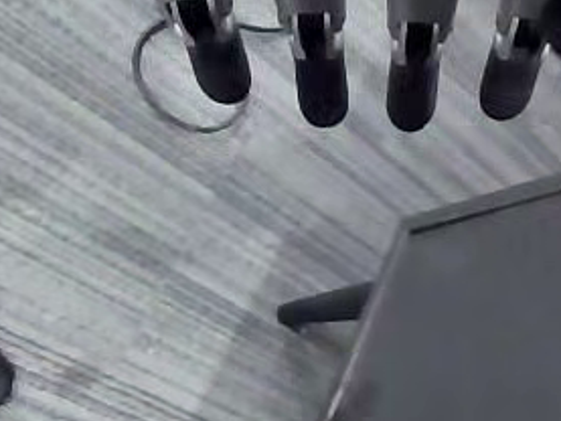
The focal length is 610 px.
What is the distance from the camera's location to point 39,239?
65.2cm

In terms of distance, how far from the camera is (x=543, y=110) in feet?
3.172

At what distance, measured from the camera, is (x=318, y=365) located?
2.454 feet

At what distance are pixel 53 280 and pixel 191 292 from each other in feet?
0.414

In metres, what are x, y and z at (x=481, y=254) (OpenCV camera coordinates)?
(0.129, 0.028, 0.380)

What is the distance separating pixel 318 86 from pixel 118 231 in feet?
1.803

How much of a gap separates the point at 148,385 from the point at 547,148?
69.9cm

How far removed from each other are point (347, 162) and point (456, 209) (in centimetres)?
36.8

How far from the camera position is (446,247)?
0.421 m

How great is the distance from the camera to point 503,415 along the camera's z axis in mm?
290

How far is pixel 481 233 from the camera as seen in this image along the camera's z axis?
1.292 ft

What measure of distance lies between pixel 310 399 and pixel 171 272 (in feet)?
0.720

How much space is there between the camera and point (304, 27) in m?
0.145

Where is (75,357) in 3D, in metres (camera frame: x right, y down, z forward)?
(-0.184, 0.138, 0.652)

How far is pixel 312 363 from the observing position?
0.747 m

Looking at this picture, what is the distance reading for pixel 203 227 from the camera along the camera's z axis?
715 millimetres

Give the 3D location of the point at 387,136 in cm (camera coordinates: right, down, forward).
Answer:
(14.6, -10.3, 83.0)

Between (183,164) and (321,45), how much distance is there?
57.7cm
